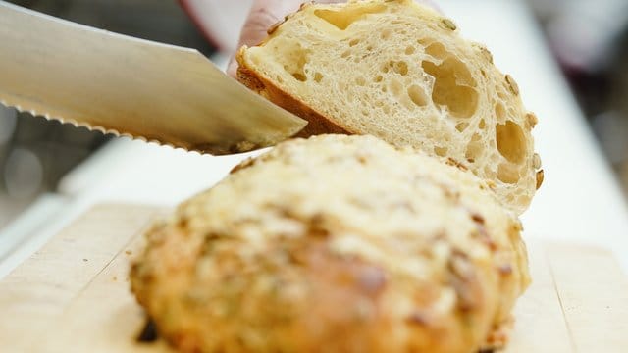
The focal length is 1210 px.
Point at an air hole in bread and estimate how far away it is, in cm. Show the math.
Position in the image: (451, 83)
Edge pixels: (431, 45), (469, 116)
Apparent size = sqrt((469 - 431)^2 + (116 - 45)^2) = 81 px
Actual size: about 2.4 cm
Depth = focal length * actual size / apparent size = 1210 * 2.4 / 81 = 35.9 cm
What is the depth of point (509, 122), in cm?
35.9
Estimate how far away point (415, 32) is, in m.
0.35
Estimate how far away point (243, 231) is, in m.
0.28
